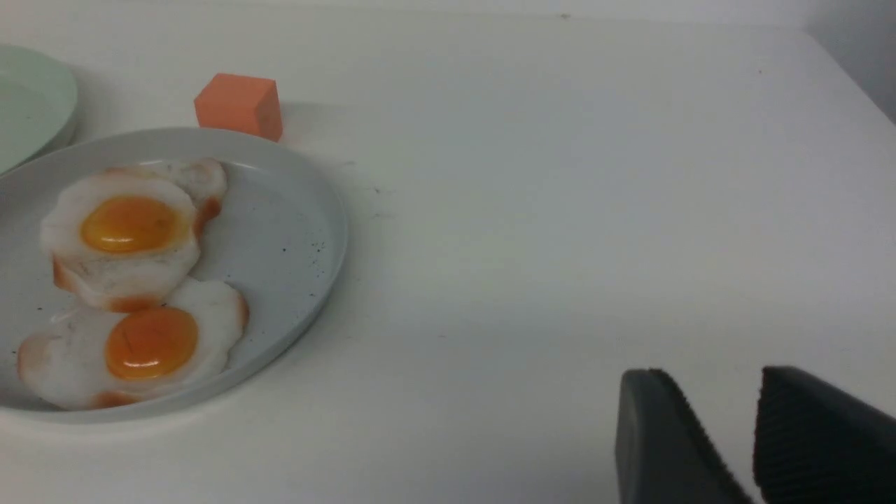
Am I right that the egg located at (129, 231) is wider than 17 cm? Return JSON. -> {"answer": false}
